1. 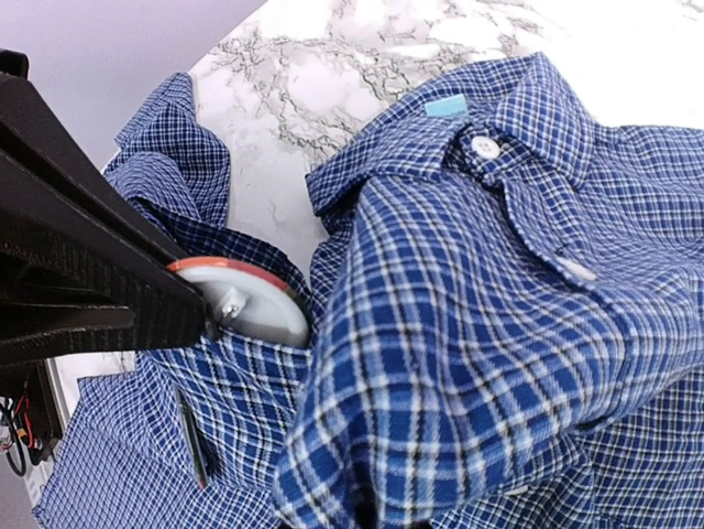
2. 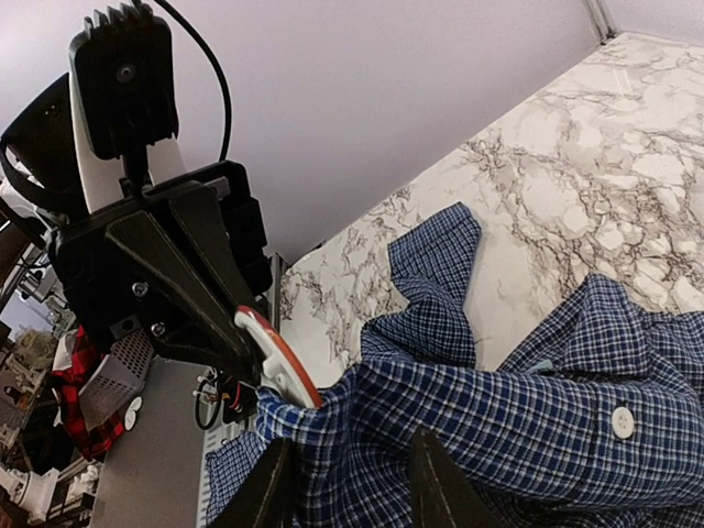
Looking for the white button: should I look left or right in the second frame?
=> right
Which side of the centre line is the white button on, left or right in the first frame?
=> right
